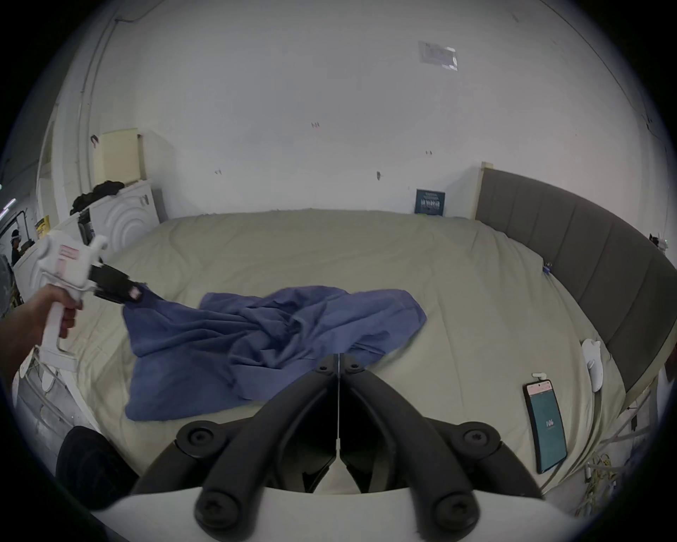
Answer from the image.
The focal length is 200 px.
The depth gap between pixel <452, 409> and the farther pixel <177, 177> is eighty-four centimetres.
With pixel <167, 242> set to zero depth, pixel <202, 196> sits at forty-four centimetres.
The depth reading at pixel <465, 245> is sixty centimetres.
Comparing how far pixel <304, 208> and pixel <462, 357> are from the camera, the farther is pixel <304, 208>.
